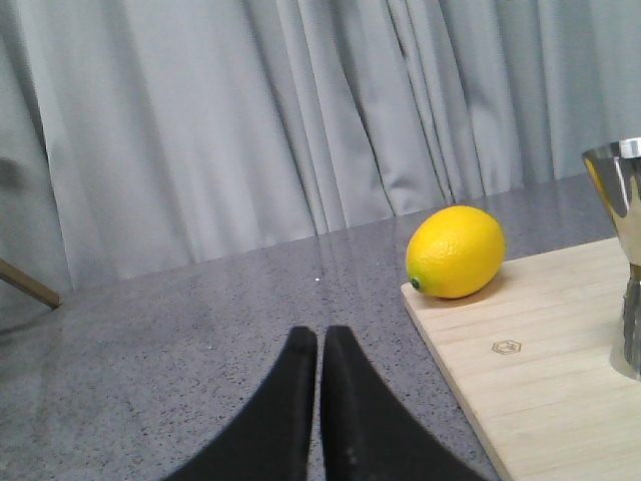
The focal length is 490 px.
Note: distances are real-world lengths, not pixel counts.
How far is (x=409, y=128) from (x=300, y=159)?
0.547 feet

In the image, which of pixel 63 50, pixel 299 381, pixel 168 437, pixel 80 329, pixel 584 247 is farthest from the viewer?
pixel 63 50

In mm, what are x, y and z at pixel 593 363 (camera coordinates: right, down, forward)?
(147, 77, 270)

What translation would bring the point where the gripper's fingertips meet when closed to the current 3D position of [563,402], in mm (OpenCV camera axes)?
(118, 56, 127)

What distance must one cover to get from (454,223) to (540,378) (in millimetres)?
138

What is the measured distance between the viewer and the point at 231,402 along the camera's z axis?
0.344m

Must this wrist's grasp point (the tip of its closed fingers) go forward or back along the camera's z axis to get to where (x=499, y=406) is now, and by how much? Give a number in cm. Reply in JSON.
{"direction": "forward", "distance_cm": 13.4}

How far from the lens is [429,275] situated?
36.7 cm

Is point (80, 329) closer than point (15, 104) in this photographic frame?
Yes

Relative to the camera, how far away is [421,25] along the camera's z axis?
693 mm

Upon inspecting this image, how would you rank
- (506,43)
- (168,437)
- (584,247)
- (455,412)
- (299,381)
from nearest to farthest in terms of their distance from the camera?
1. (299,381)
2. (455,412)
3. (168,437)
4. (584,247)
5. (506,43)

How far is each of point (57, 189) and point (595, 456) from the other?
705mm

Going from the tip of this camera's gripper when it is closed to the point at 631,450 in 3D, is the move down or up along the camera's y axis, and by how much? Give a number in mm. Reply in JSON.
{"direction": "down", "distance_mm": 62}

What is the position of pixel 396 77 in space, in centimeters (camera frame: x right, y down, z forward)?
(10.7, -20.4, 70.7)

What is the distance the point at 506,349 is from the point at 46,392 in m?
0.374

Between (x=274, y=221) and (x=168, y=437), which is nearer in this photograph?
(x=168, y=437)

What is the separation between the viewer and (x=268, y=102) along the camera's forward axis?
2.337 feet

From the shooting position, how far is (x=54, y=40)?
0.652 metres

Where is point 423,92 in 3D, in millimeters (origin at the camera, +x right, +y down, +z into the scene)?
(147, -184, 715)

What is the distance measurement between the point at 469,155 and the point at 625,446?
1.952 feet

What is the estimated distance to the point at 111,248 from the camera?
0.732 m

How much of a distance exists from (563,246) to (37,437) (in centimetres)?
48.6

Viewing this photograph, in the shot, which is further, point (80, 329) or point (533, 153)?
point (533, 153)

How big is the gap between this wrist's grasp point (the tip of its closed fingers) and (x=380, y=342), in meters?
0.275

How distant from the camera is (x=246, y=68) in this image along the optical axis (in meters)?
0.692

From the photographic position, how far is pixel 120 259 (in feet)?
2.419

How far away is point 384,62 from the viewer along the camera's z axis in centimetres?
70.4
